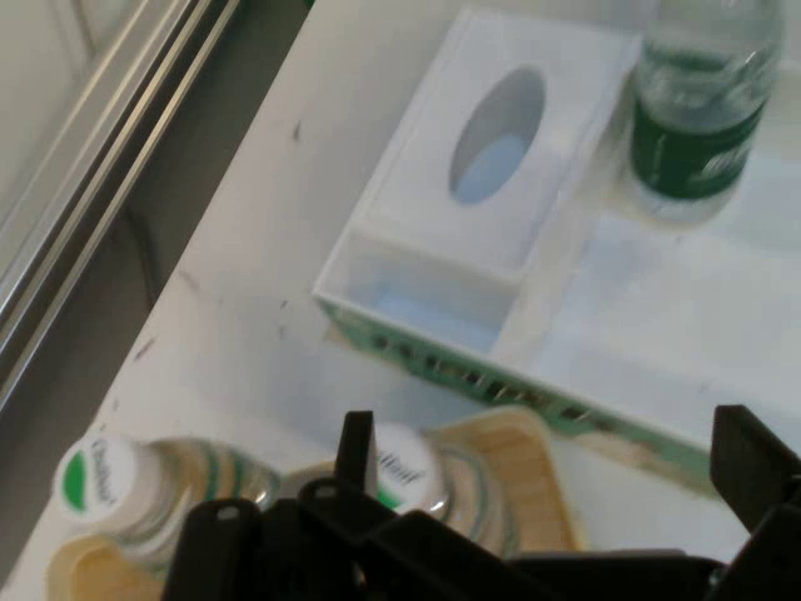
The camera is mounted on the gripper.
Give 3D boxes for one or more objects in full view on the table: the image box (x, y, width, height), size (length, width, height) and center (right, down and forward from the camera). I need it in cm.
1. white tissue box organizer: [314, 9, 394, 479]; [20.4, 20.2, 8.1]; [9.2, -3.8, 41.6] cm

